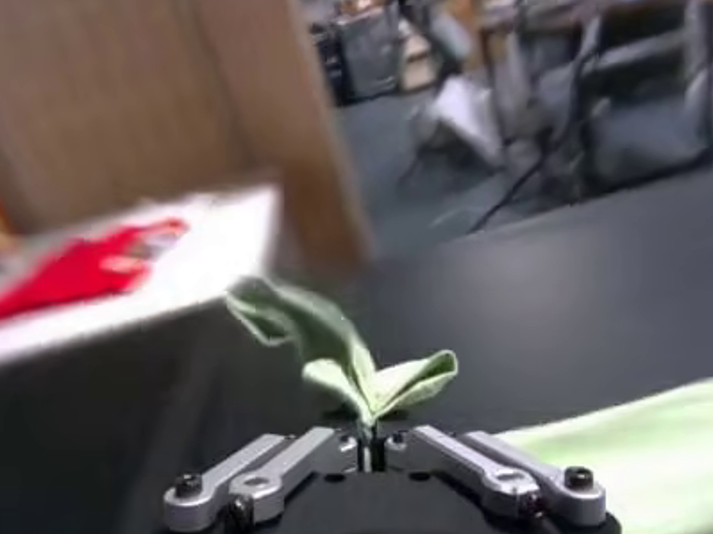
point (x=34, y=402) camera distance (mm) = 535
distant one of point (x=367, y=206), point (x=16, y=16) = point (x=367, y=206)
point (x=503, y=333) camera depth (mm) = 436
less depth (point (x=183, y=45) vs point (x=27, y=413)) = point (x=27, y=413)
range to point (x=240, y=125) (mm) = 1337
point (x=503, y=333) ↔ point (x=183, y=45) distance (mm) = 1105
